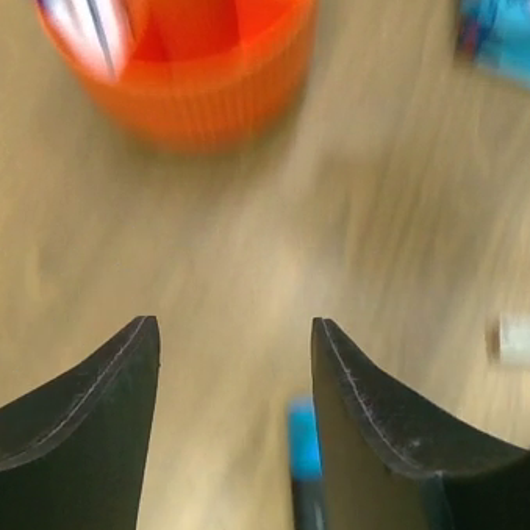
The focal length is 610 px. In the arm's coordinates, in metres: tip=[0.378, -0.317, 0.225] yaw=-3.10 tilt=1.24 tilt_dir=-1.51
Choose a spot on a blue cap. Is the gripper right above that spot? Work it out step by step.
Blue cap: at (304, 438)
Where the gripper would land: (269, 419)
Gap right in the picture ≈ 0.019 m
Gap up in the picture ≈ -0.011 m
Picture right, in the arm's axes = (cos(yaw), sin(yaw)) = (cos(-3.10), sin(-3.10)) = (-0.999, -0.042)
Picture up, in the arm's axes = (-sin(yaw), cos(yaw)) = (0.042, -0.999)
Move = gap right × picture right + gap up × picture up = 0.019 × (-0.999, -0.042) + (-0.011) × (0.042, -0.999) = (-0.019, 0.010) m
Target = tip + move = (0.378, -0.317) + (-0.019, 0.010) = (0.359, -0.307) m
Distance to move = √((-0.019)² + 0.010²) = 0.021 m
Lined up (within 0.02 m)? 0.021 ≥ 0.02, so no
